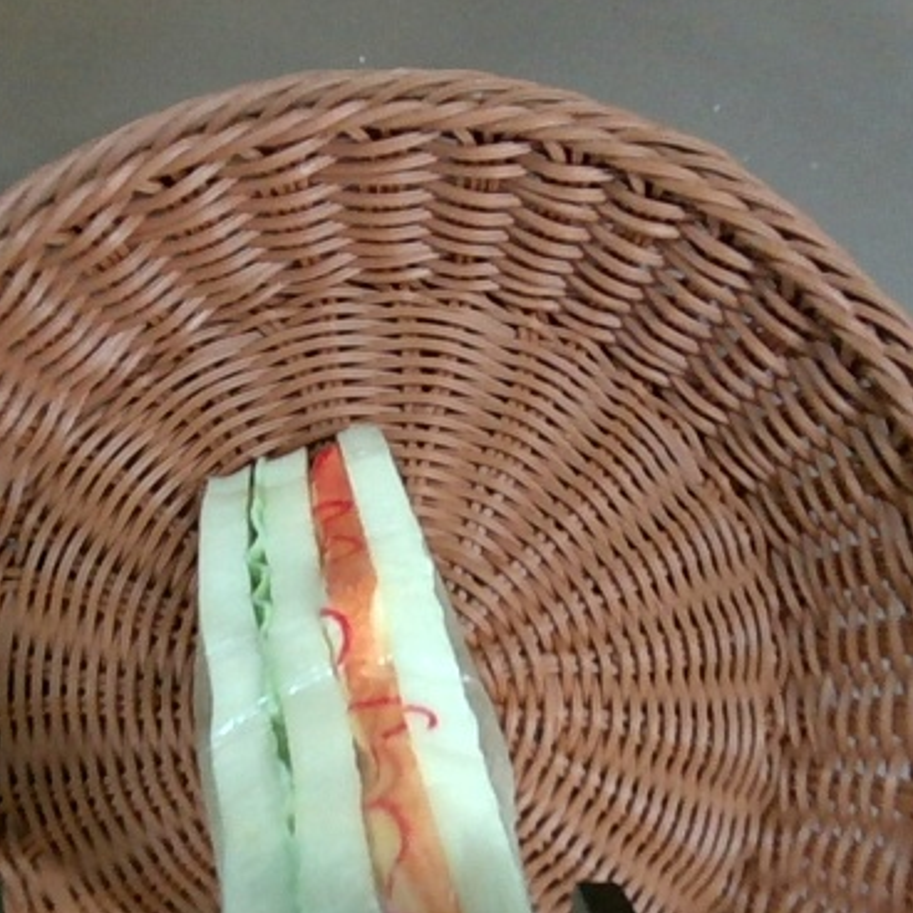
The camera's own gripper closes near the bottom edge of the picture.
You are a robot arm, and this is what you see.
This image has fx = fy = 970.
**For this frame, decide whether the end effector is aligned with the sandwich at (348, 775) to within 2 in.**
Yes.

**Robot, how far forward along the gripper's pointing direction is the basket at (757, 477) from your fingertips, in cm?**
10.4 cm.

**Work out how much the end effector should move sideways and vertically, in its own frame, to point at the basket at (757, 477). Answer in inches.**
Right: 4.6 in, up: 2.6 in.

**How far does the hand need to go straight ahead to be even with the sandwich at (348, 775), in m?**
0.012 m.

